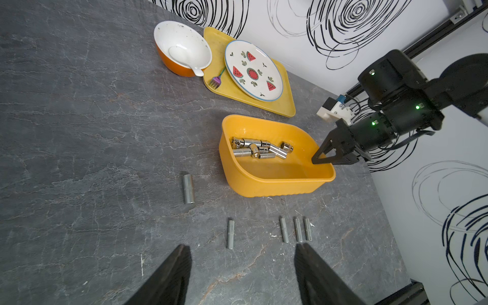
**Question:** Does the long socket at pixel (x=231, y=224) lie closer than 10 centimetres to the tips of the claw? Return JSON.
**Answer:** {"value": false}

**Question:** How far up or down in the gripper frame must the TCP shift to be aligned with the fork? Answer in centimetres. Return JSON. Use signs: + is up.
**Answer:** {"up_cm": 4.7}

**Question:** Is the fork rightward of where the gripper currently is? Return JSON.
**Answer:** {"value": false}

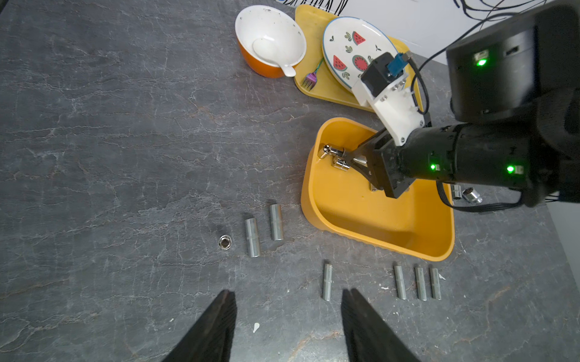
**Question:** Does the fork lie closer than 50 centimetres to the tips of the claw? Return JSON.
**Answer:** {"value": true}

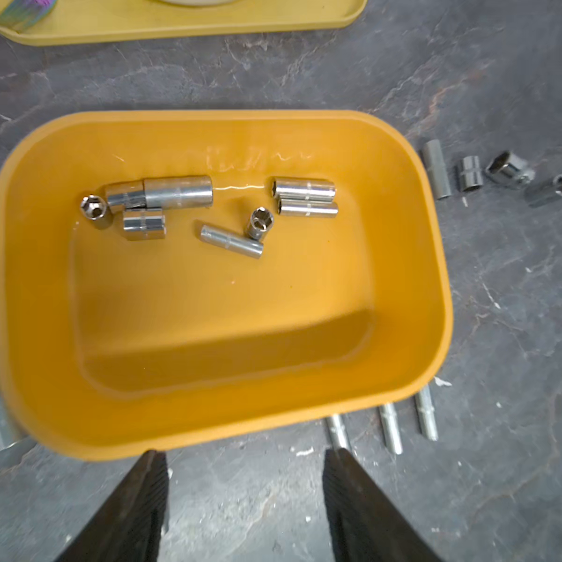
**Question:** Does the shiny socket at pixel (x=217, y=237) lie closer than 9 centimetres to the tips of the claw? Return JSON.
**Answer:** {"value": false}

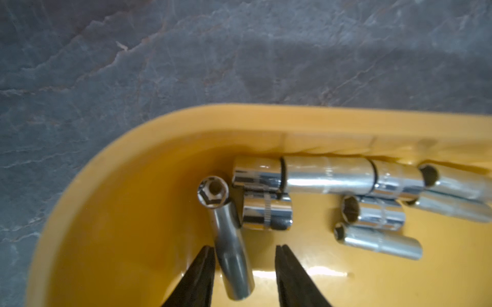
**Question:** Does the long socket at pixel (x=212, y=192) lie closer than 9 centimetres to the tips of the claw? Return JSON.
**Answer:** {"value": true}

